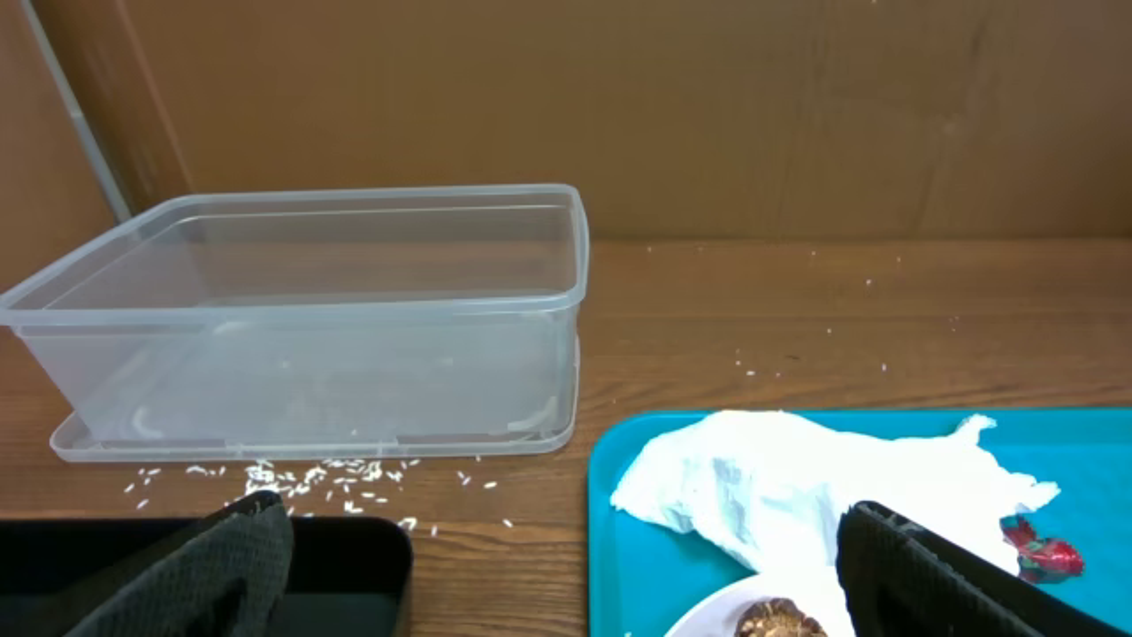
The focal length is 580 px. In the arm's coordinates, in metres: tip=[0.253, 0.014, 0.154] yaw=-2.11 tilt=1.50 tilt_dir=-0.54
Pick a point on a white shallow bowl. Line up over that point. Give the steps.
White shallow bowl: at (810, 586)
Spot straight below the gripper: below the image
Offset right in the image ~ 0.102 m
Offset up in the image ~ 0.087 m
Image right, in the arm's axes = (cos(yaw), sin(yaw)) = (cos(-2.11), sin(-2.11)) = (-0.513, -0.858)
Image up, in the arm's axes = (-sin(yaw), cos(yaw)) = (0.858, -0.513)
Move = offset right * image right + offset up * image up = 0.102 * (-0.513, -0.858) + 0.087 * (0.858, -0.513) = (0.022, -0.132) m
New position = tip + move = (0.253, 0.014) + (0.022, -0.132) = (0.275, -0.118) m
Length of the move = sqrt(0.022**2 + (-0.132)**2) = 0.134 m
Lined up before the move (within 0.02 m)? 0.134 >= 0.02, so no
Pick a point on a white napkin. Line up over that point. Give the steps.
White napkin: at (752, 478)
Spot straight below the gripper: below the image
Offset right in the image ~ 0.084 m
Offset up in the image ~ 0.126 m
Image right, in the arm's axes = (cos(yaw), sin(yaw)) = (cos(-2.11), sin(-2.11)) = (-0.513, -0.858)
Image up, in the arm's axes = (-sin(yaw), cos(yaw)) = (0.858, -0.513)
Move = offset right * image right + offset up * image up = 0.084 * (-0.513, -0.858) + 0.126 * (0.858, -0.513) = (0.065, -0.137) m
New position = tip + move = (0.253, 0.014) + (0.065, -0.137) = (0.318, -0.123) m
Length of the move = sqrt(0.065**2 + (-0.137)**2) = 0.152 m
Lined up before the move (within 0.02 m)? 0.152 >= 0.02, so no
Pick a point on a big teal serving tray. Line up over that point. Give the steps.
Big teal serving tray: at (658, 568)
Spot straight below the gripper: below the image
Offset right in the image ~ 0.041 m
Offset up in the image ~ 0.109 m
Image right, in the arm's axes = (cos(yaw), sin(yaw)) = (cos(-2.11), sin(-2.11)) = (-0.513, -0.858)
Image up, in the arm's axes = (-sin(yaw), cos(yaw)) = (0.858, -0.513)
Move = offset right * image right + offset up * image up = 0.041 * (-0.513, -0.858) + 0.109 * (0.858, -0.513) = (0.072, -0.091) m
New position = tip + move = (0.253, 0.014) + (0.072, -0.091) = (0.325, -0.077) m
Length of the move = sqrt(0.072**2 + (-0.091)**2) = 0.116 m
Lined up before the move (within 0.02 m)? 0.116 >= 0.02, so no
